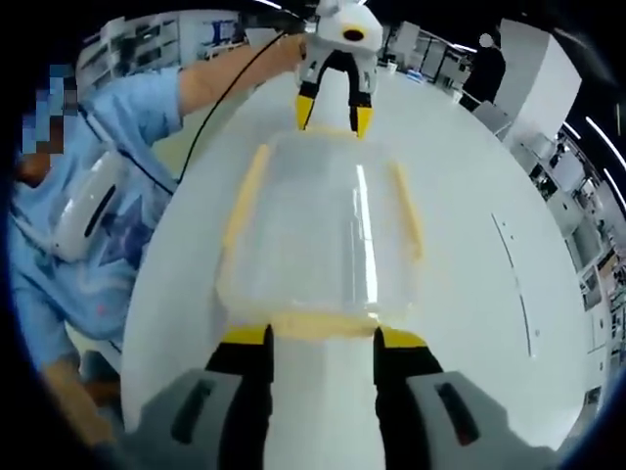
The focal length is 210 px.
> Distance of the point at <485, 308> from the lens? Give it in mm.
206 millimeters, roughly.
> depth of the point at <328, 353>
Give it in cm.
Approximately 16.5 centimeters.
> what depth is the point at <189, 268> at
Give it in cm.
Its depth is about 18.7 centimeters.
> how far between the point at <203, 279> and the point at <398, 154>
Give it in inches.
The distance is about 15.1 inches.
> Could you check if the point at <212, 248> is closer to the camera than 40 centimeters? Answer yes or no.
yes
